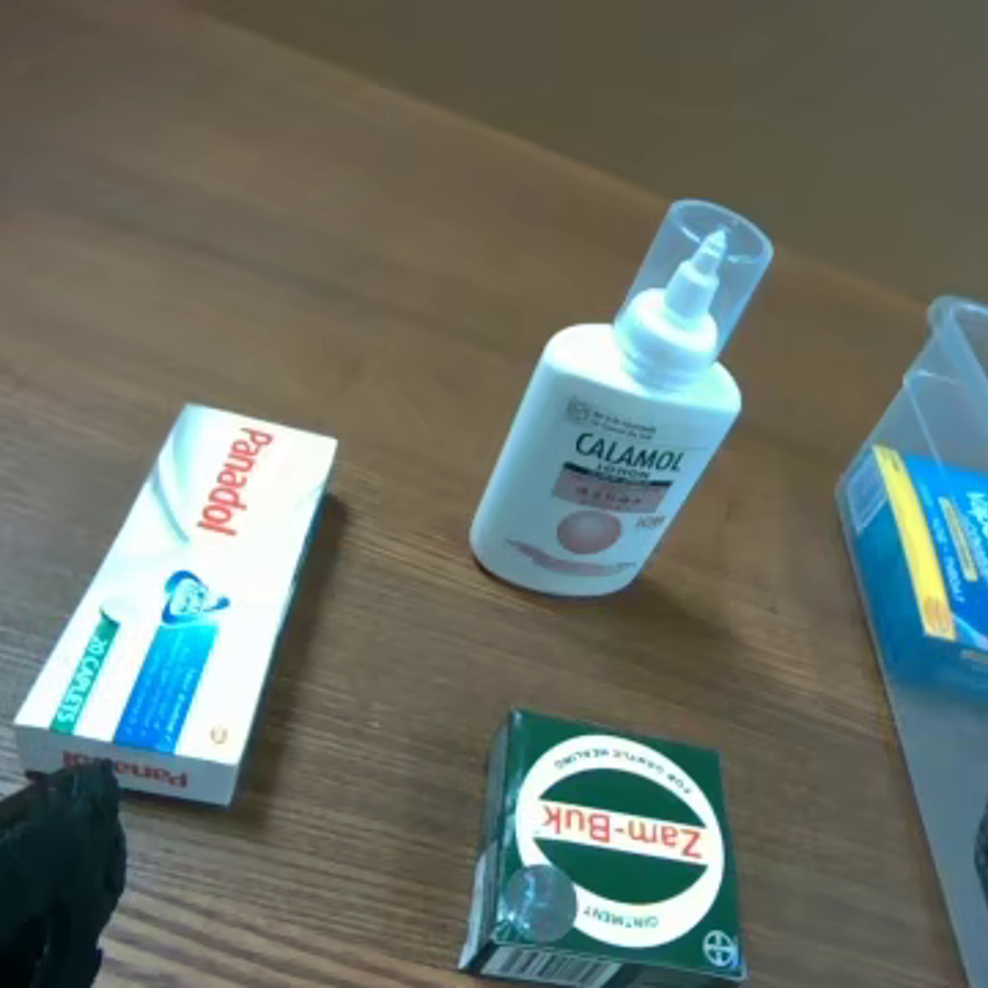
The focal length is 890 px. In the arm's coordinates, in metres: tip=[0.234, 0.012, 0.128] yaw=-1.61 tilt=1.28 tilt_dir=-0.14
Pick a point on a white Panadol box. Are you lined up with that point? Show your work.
White Panadol box: pixel (144, 701)
Spot straight below the gripper: below the picture
Error right in the picture ≈ -0.063 m
Error up in the picture ≈ 0.075 m
Picture right, in the arm's axes = (cos(yaw), sin(yaw)) = (cos(-1.61), sin(-1.61)) = (-0.039, -0.999)
Picture up, in the arm's axes = (-sin(yaw), cos(yaw)) = (0.999, -0.039)
Move = error right * picture right + error up * picture up = -0.063 * (-0.039, -0.999) + 0.075 * (0.999, -0.039) = (0.077, 0.060) m
Target = tip + move = (0.234, 0.012) + (0.077, 0.060) = (0.311, 0.072) m
Distance to move = sqrt(0.077^2 + 0.060^2) = 0.098 m
Lined up (within 0.02 m)? 0.098 >= 0.02, so no
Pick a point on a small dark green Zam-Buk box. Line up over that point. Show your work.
Small dark green Zam-Buk box: pixel (605, 868)
Spot straight below the gripper: below the picture
Error right in the picture ≈ 0.053 m
Error up in the picture ≈ 0.050 m
Picture right, in the arm's axes = (cos(yaw), sin(yaw)) = (cos(-1.61), sin(-1.61)) = (-0.039, -0.999)
Picture up, in the arm's axes = (-sin(yaw), cos(yaw)) = (0.999, -0.039)
Move = error right * picture right + error up * picture up = 0.053 * (-0.039, -0.999) + 0.050 * (0.999, -0.039) = (0.048, -0.055) m
Target = tip + move = (0.234, 0.012) + (0.048, -0.055) = (0.282, -0.043) m
Distance to move = sqrt(0.048^2 + (-0.055)^2) = 0.073 m
Lined up before the move (within 0.02 m)? 0.073 >= 0.02, so no
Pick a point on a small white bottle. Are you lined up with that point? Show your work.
Small white bottle: pixel (629, 407)
Spot straight below the gripper: below the picture
Error right in the picture ≈ 0.040 m
Error up in the picture ≈ 0.154 m
Picture right, in the arm's axes = (cos(yaw), sin(yaw)) = (cos(-1.61), sin(-1.61)) = (-0.039, -0.999)
Picture up, in the arm's axes = (-sin(yaw), cos(yaw)) = (0.999, -0.039)
Move = error right * picture right + error up * picture up = 0.040 * (-0.039, -0.999) + 0.154 * (0.999, -0.039) = (0.152, -0.046) m
Target = tip + move = (0.234, 0.012) + (0.152, -0.046) = (0.386, -0.034) m
Distance to move = sqrt(0.152^2 + (-0.046)^2) = 0.159 m
Lined up (within 0.02 m)? 0.159 >= 0.02, so no
